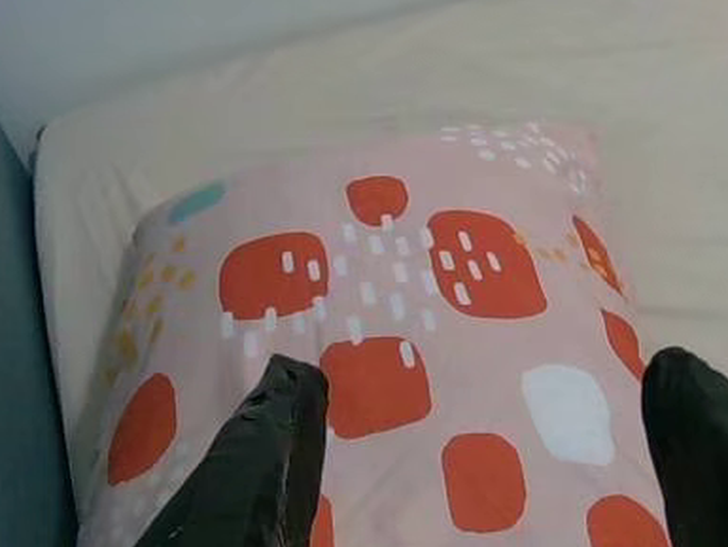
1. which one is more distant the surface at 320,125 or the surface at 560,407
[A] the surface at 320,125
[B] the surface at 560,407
[A]
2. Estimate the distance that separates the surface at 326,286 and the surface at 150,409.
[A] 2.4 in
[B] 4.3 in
[B]
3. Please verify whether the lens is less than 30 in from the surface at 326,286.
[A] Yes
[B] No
[A]
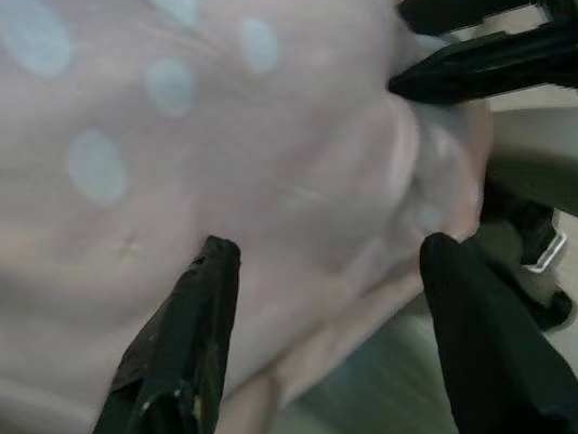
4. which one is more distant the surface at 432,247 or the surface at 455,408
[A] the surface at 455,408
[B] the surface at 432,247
[B]
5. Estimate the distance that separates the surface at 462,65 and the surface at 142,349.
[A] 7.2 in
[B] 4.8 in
[A]
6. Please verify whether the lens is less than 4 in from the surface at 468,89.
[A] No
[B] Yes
[A]
